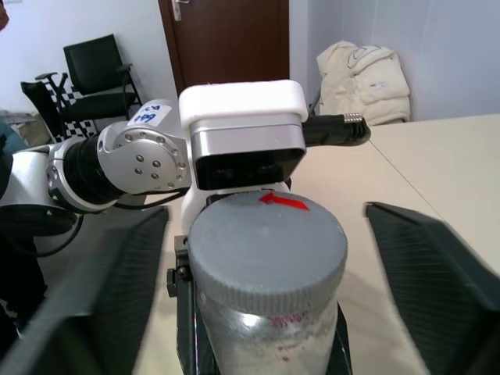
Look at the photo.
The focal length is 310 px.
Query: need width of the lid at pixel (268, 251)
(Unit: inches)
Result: 1.6 in
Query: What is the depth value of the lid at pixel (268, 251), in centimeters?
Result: 7.6 cm
